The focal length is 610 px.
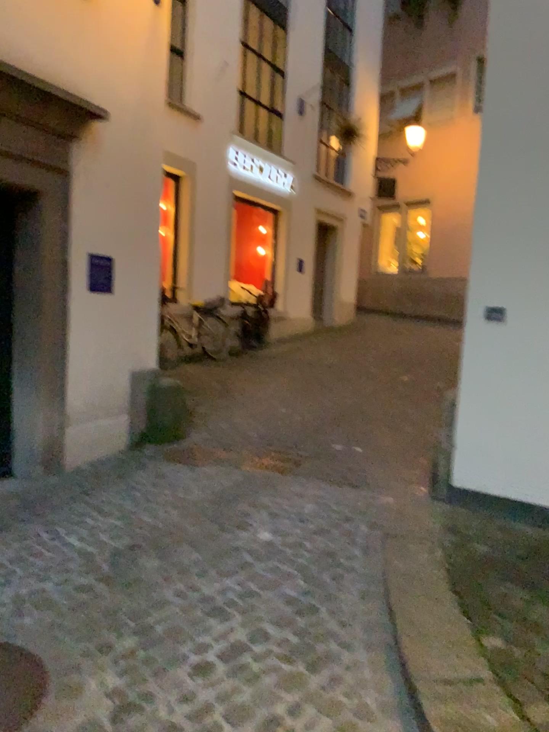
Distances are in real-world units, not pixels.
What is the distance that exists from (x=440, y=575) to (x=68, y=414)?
113 inches

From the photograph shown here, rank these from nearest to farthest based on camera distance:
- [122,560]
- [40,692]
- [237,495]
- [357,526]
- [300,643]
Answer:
[40,692], [300,643], [122,560], [357,526], [237,495]

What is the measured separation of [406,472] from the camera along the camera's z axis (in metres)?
4.66

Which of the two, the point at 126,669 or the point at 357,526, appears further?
the point at 357,526

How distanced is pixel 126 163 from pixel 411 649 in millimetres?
3953

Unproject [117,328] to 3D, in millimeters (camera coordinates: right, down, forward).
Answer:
(-1232, -230, 4785)

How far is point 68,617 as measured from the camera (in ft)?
7.91

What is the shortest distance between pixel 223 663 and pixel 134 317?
3.29 m

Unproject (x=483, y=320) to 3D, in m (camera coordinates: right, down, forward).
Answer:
(1.22, -0.22, 3.52)

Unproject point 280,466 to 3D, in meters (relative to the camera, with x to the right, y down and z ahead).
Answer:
(0.05, 0.87, 4.86)

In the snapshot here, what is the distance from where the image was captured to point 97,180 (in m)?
4.50

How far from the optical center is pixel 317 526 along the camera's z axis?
3379mm

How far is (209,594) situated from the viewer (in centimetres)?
261

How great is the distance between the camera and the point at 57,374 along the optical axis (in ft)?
14.2

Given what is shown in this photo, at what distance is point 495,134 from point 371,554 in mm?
2397

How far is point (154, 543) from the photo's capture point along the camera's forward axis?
3.13 metres

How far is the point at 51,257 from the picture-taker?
13.8ft

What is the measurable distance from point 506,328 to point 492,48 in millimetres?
1570

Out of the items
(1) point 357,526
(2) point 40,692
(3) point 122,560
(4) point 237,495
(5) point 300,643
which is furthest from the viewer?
(4) point 237,495

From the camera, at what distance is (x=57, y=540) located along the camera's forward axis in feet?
10.3

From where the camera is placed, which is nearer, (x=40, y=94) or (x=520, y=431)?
(x=520, y=431)

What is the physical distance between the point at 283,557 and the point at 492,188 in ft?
7.64
